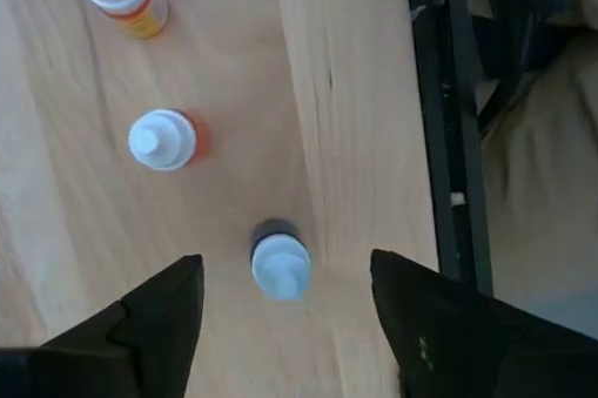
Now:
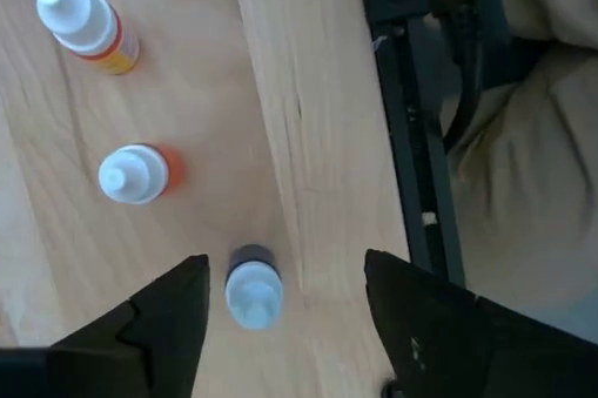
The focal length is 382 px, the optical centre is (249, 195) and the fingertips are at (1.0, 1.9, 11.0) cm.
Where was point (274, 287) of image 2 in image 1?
[301, 258]
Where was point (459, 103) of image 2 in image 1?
[498, 84]
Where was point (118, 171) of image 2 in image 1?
[150, 135]
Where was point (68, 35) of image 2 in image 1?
out of view
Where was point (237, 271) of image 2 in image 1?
[263, 243]
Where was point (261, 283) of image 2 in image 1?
[288, 254]
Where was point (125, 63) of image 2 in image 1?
[153, 26]
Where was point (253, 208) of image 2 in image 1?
[278, 182]
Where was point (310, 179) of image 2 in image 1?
[338, 153]
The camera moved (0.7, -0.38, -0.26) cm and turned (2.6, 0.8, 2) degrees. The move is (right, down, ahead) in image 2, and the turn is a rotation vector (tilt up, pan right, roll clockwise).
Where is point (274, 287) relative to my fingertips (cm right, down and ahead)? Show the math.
In image 1: (301, 258)
Lens distortion: small
With the camera's turn undone = (301, 258) rotated by (-2.6, -0.8, -2) degrees = (298, 274)
Shift in x = 298 − 274 = 24 px
Pixels from centre = 298 − 249 = 49 px
Depth = (focal length × move right − pixels from centre × move ahead) / shift = (382 × 0.7 − 49 × (-0.26)) / 24 = (267.4 − (-12.74)) / 24 = 280.14 / 24 = 11.7 cm
Right of the camera = (x − centre x) × depth / focal length = (274 − 249) × 11.7 / 382 = 0.8 cm
Down from the camera = (y − centre y) × depth / focal length = (287 − 195) × 11.7 / 382 = 2.8 cm
Offset = (right, down, depth) − fingertips = (0.8, 2.8, 11.7) − (1.0, 1.9, 11.0) = (-0.2, 0.9, 0.7) cm
Would closing now pinch that exact spot? maybe
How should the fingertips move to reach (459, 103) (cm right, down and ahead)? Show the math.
In image 1: (498, 84)
Lens distortion: small
With the camera's turn undone = (498, 84) rotated by (-2.6, -0.8, -2) degrees = (484, 95)
Shift in x = 484 − 459 = 25 px
Pixels from centre = 484 − 249 = 235 px
Depth = (focal length × move right − pixels from centre × move ahead) / shift = (382 × 0.7 − 235 × (-0.26)) / 25 = (267.4 − (-61.1)) / 25 = 328.5 / 25 = 13.1 cm
Right of the camera = (x − centre x) × depth / focal length = (459 − 249) × 13.1 / 382 = 7.2 cm
Down from the camera = (y − centre y) × depth / focal length = (103 − 195) × 13.1 / 382 = -3.2 cm
Offset = (right, down, depth) − fingertips = (7.2, -3.2, 13.1) − (1.0, 1.9, 11.0) = (6.2, -5.1, 2.1) cm
Would closing now pinch that exact spot? no
